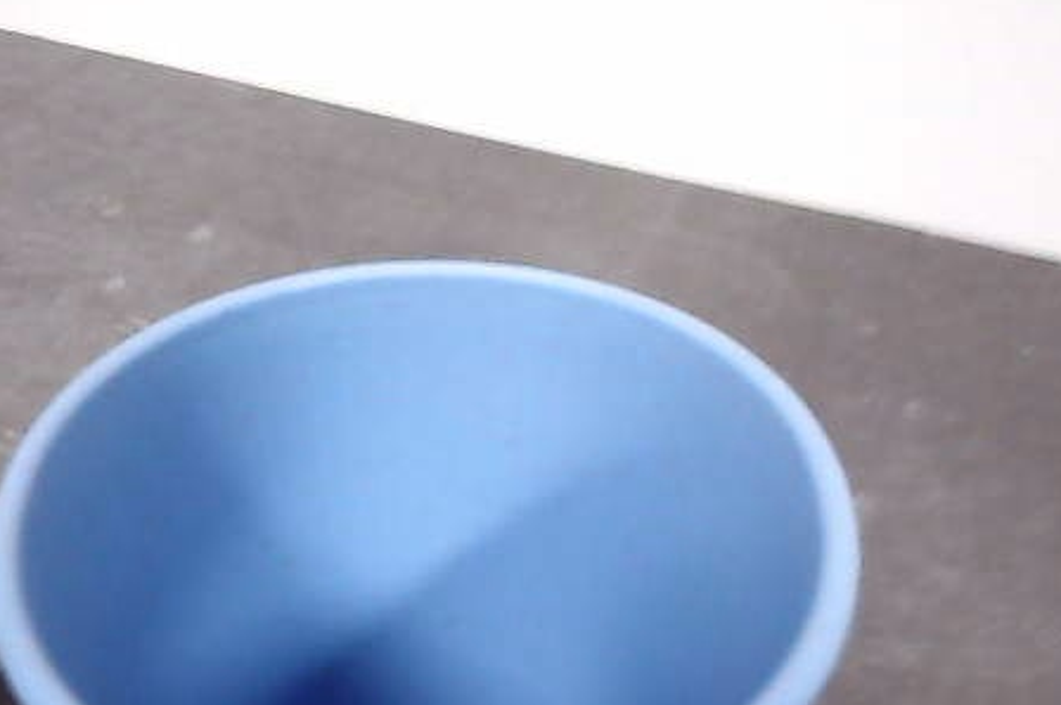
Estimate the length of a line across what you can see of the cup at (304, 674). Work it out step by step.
Real size ≈ 5.9 cm
Endpoints: (5, 674), (827, 674)
Size in pixels = 827 - 5 = 822 px
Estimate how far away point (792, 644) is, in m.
0.083
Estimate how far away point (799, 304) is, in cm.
63.1
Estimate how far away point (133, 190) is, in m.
0.691
